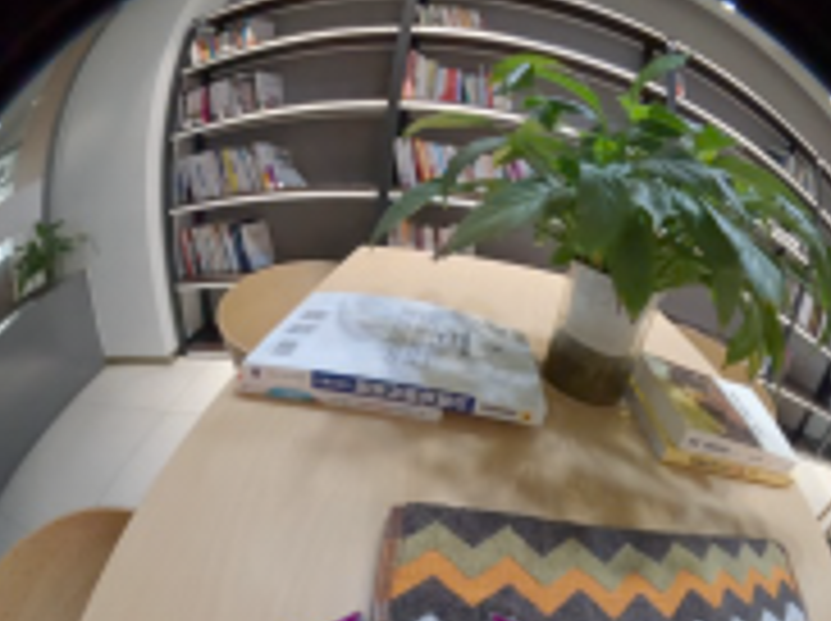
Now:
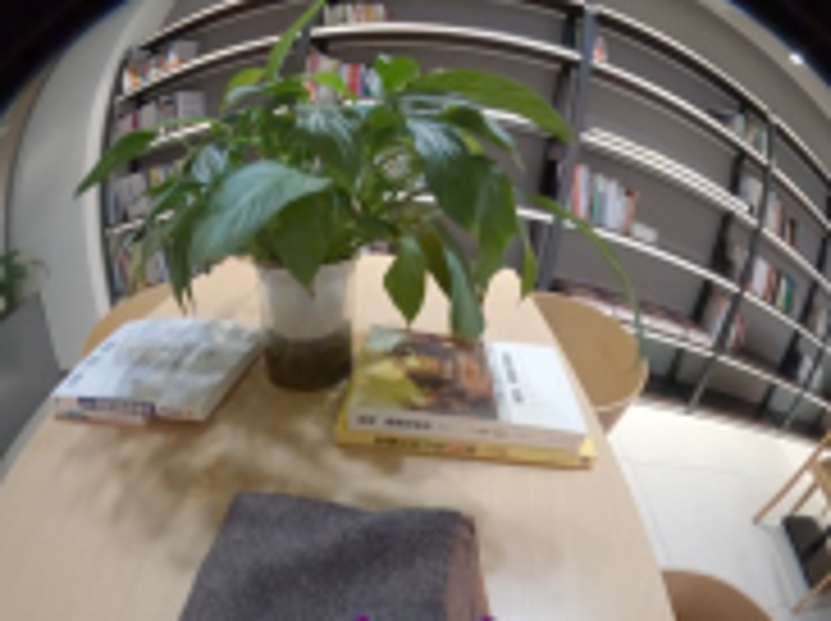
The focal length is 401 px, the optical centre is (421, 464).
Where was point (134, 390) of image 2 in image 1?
[425, 375]
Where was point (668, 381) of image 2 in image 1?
hidden
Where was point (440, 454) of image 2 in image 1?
[725, 474]
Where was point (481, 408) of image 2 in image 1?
[750, 439]
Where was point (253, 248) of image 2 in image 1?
[598, 253]
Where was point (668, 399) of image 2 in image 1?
hidden
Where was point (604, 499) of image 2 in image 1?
[803, 511]
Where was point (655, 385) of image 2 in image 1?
hidden
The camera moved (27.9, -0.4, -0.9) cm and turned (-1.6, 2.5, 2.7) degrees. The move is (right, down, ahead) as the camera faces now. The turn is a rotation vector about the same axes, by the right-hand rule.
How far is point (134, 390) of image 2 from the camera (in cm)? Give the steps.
Match in image 1: (425, 375)
Lens distortion: too large to triangulate
Estimated depth ≈ 32.3 cm
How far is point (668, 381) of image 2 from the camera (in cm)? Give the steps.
Match in image 1: hidden, so can't triangulate
Estimated depth ≈ 208.4 cm
